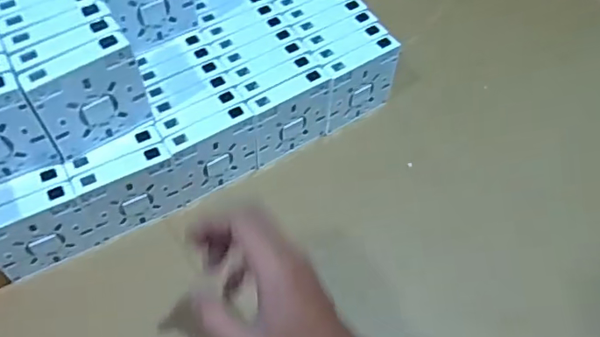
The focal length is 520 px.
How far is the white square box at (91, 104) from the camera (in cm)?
43.0
